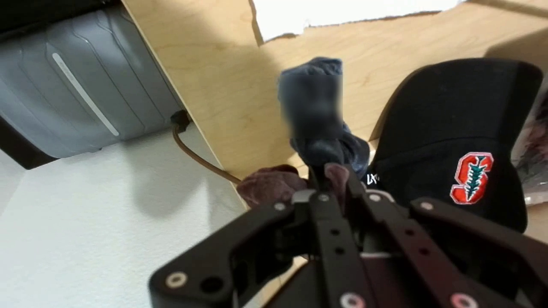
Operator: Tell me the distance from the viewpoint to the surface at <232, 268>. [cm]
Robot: approximately 10 centimetres
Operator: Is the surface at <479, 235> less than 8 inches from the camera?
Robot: yes
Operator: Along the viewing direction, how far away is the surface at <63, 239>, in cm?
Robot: approximately 81 centimetres
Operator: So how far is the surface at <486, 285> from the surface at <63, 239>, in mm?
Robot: approximately 952 millimetres
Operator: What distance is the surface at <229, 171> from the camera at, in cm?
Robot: approximately 33 centimetres
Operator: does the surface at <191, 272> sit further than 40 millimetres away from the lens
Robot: yes
